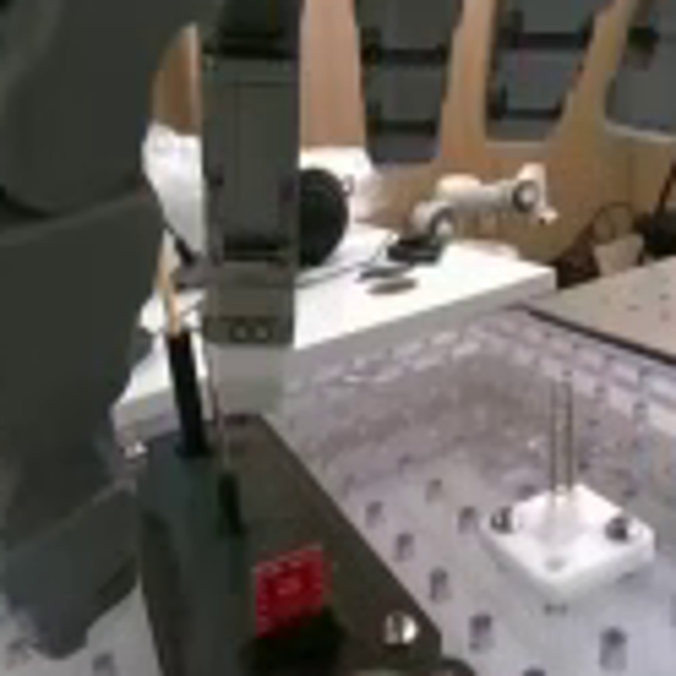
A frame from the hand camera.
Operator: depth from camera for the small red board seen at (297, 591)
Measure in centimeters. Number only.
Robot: 19.4
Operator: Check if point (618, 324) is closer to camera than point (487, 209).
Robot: Yes
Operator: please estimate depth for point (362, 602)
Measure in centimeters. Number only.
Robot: 21.0
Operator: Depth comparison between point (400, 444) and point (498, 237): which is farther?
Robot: point (498, 237)
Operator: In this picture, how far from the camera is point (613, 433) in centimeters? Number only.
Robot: 29.8
